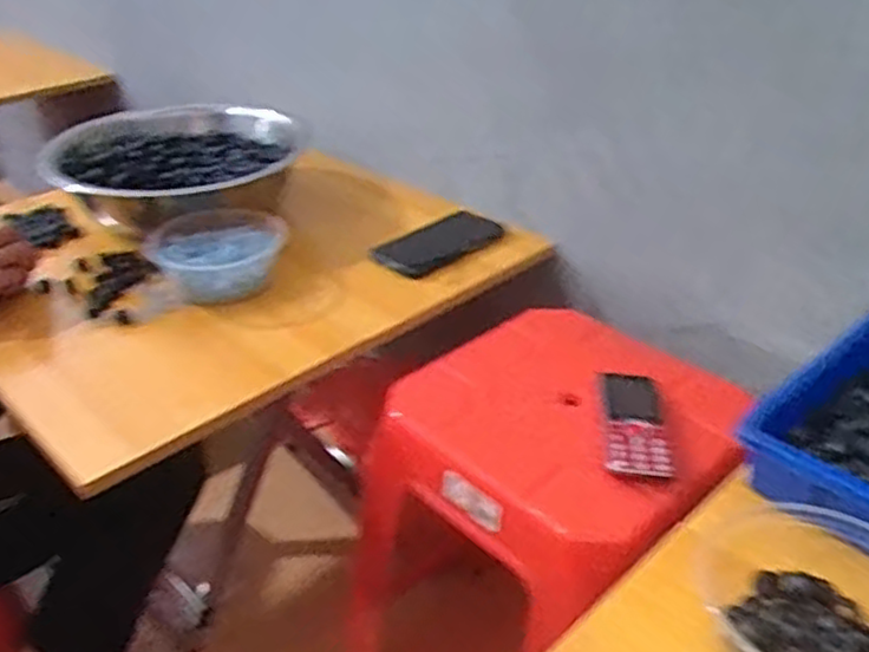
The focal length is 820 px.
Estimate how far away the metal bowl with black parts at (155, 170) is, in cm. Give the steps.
Edges: (46, 182), (305, 133)
Actual span across the view: about 34.1 cm
Apparent span = sqrt((305 - 46)^2 + (182 - 133)^2) = 264 px
Distance = focal length * actual span / apparent span = 820 * 34.1 / 264 = 105.9 cm
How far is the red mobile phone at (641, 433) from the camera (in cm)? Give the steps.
Edges: (634, 375), (640, 477)
Actual span across the view: about 8.9 cm
Apparent span = sqrt((640 - 634)^2 + (477 - 375)^2) = 102 px
Distance = focal length * actual span / apparent span = 820 * 8.9 / 102 = 71.5 cm
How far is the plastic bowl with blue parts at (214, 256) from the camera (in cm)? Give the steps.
Edges: (142, 246), (285, 246)
Actual span across the view: about 16.0 cm
Apparent span = 285 - 142 = 143 px
Distance = focal length * actual span / apparent span = 820 * 16.0 / 143 = 91.7 cm
